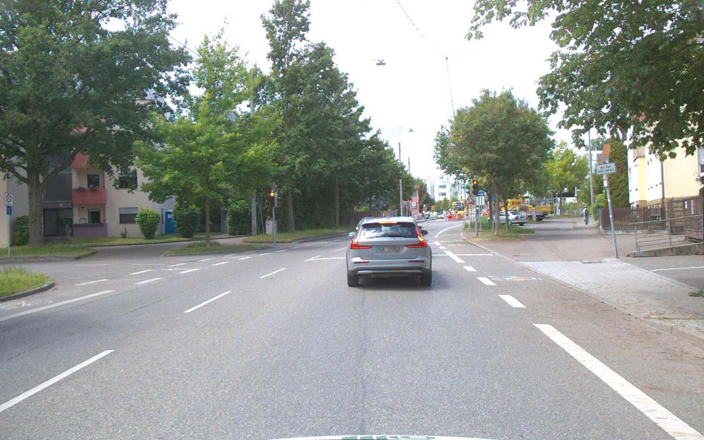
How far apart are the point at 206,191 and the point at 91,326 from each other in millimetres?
22273

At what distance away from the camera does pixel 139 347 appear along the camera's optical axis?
7.46m

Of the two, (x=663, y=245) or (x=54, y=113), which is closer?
(x=663, y=245)

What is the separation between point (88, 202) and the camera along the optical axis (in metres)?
46.7

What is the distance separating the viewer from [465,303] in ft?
33.9

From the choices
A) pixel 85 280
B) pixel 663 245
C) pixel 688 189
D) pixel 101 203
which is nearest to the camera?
pixel 85 280

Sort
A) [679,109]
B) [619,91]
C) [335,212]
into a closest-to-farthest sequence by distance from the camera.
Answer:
[619,91], [679,109], [335,212]

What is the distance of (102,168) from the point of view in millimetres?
41852

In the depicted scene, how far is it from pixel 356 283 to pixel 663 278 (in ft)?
23.6

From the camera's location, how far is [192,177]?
30209 mm

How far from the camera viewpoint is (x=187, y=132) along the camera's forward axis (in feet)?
98.6

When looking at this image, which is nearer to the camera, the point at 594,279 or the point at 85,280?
the point at 594,279

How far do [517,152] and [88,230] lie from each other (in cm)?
3374

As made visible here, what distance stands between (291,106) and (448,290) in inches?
1460

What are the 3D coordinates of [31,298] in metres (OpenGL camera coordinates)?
(-7.69, -1.83, -13.94)

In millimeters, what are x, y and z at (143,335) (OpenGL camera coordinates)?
(-2965, -1573, -8193)

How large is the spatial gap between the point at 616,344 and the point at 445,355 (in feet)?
7.64

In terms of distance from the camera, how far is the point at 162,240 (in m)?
45.1

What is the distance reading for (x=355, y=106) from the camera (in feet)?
186

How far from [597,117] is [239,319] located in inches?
297

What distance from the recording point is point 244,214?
51053mm

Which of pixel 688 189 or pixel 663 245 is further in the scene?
pixel 688 189

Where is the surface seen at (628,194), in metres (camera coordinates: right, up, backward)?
(21.03, 1.65, -46.01)
